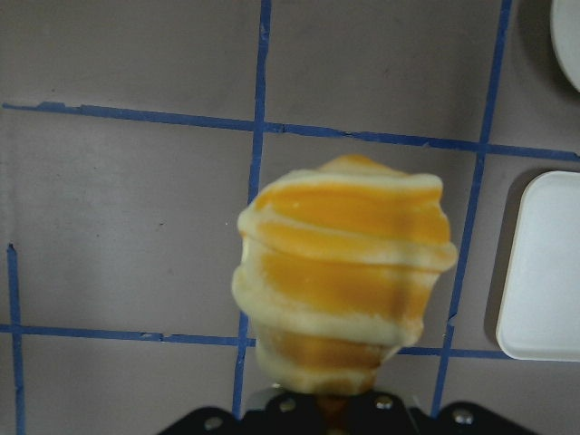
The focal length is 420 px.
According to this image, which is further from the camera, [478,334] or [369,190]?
[478,334]

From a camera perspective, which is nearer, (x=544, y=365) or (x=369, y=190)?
(x=369, y=190)

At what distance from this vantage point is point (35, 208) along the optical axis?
16.85 inches

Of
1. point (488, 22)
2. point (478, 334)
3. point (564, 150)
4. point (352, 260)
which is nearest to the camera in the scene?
point (352, 260)

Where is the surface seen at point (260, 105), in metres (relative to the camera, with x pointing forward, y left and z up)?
(0.423, 0.031, 0.112)

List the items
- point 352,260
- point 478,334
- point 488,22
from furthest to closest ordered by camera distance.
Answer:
1. point 478,334
2. point 488,22
3. point 352,260

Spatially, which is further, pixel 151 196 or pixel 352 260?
pixel 151 196

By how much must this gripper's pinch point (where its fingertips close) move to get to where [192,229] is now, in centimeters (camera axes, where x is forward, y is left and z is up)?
(28.4, 11.6, 4.5)

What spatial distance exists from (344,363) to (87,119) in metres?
0.397

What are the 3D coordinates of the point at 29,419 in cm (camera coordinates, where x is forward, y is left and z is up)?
(48.0, 30.1, -23.1)

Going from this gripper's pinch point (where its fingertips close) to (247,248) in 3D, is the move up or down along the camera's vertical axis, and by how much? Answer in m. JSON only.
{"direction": "up", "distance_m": 0.049}

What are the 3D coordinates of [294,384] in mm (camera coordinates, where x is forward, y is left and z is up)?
(124, -1, -49)

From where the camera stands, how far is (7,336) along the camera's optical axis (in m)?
0.457

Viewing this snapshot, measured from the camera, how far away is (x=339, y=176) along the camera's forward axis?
0.113 meters

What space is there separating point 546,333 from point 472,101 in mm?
286

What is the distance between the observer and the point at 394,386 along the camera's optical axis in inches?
19.61

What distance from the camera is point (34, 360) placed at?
1.525ft

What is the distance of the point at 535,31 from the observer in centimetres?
42.4

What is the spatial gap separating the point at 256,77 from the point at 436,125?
0.625 ft

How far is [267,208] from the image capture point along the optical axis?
0.114 meters

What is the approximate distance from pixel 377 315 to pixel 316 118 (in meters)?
0.346

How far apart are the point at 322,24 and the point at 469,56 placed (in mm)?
153

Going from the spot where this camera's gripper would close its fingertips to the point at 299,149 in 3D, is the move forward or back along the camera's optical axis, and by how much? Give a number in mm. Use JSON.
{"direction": "forward", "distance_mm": 274}

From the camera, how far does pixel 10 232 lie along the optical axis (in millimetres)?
432

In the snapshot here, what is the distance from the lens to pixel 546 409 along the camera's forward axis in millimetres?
518

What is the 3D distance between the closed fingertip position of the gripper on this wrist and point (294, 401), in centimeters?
4.7

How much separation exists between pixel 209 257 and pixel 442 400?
1.073 ft
